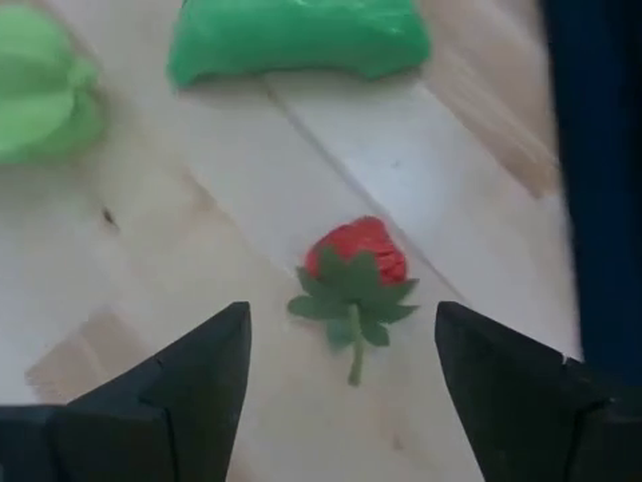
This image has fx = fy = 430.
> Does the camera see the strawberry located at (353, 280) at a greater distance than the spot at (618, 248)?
No.
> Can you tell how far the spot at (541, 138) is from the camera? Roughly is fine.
~16 cm.
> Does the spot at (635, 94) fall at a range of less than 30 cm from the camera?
Yes.
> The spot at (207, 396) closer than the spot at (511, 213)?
Yes.
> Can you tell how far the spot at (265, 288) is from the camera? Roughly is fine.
~15 cm.
